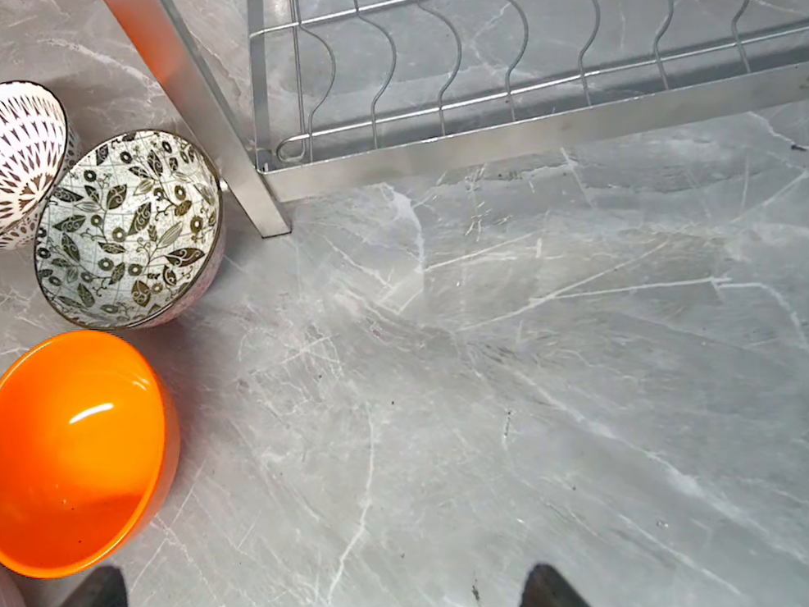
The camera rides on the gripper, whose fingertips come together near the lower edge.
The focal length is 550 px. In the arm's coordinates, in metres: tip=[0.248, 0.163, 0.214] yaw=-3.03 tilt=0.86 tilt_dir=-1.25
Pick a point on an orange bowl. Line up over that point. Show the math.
Orange bowl: pixel (74, 454)
Going straight down, the gripper lands at: (423, 543)
Error right in the image ≈ -0.193 m
Error up in the image ≈ 0.041 m
Image right, in the arm's axes = (cos(yaw), sin(yaw)) = (cos(-3.03), sin(-3.03)) = (-0.994, -0.111)
Image up, in the arm's axes = (-sin(yaw), cos(yaw)) = (0.111, -0.994)
Move = error right × image right + error up × image up = -0.193 × (-0.994, -0.111) + 0.041 × (0.111, -0.994) = (0.196, -0.019) m
New position = tip + move = (0.248, 0.163) + (0.196, -0.019) = (0.444, 0.144) m
Length of the move = √(0.196² + (-0.019)²) = 0.197 m
Lined up before the move (within 0.02 m)? 0.197 ≥ 0.02, so no
